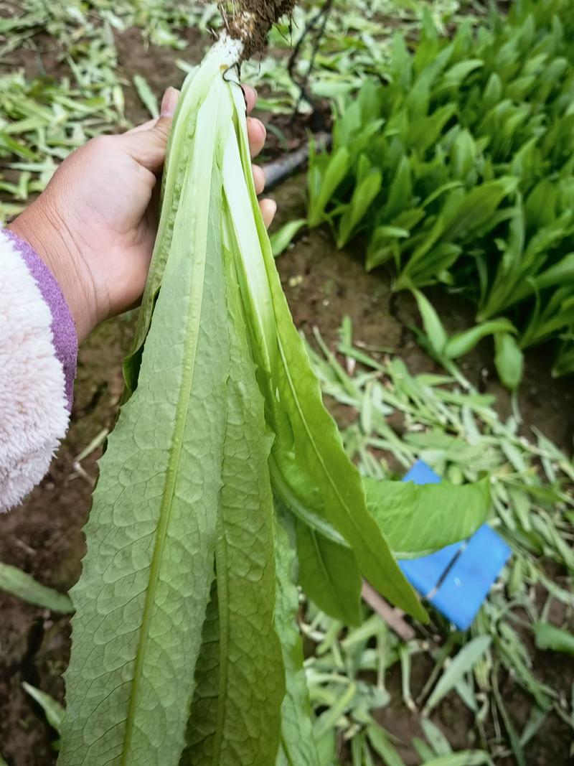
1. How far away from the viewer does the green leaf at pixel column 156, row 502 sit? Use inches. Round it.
About 14 inches.
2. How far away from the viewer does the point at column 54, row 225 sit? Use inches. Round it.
About 19 inches.
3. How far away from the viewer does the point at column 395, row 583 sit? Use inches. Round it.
About 15 inches.
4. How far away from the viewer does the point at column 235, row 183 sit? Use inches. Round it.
About 17 inches.
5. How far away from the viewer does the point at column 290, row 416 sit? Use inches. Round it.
About 16 inches.
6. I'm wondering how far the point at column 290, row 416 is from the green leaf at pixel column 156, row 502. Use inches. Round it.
About 4 inches.
